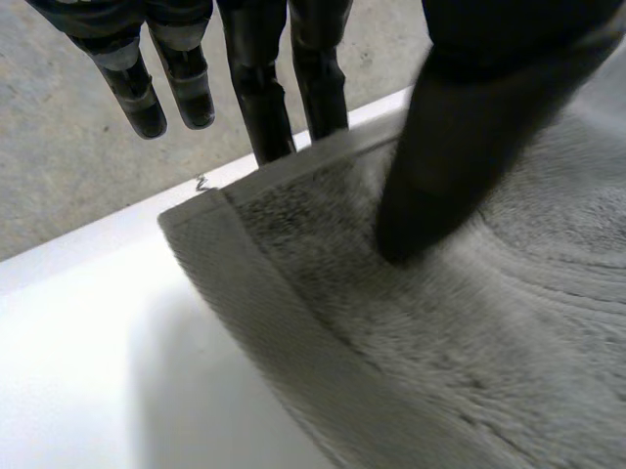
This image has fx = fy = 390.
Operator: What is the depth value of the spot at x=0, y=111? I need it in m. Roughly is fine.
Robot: 0.42
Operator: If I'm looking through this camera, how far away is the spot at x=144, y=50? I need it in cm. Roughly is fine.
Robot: 48
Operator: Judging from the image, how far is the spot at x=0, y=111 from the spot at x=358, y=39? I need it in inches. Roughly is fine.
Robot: 20
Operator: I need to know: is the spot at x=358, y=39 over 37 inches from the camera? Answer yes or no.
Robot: no
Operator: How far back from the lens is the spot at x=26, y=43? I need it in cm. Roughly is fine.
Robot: 42
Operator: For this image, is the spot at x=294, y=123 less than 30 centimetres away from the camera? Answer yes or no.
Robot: no
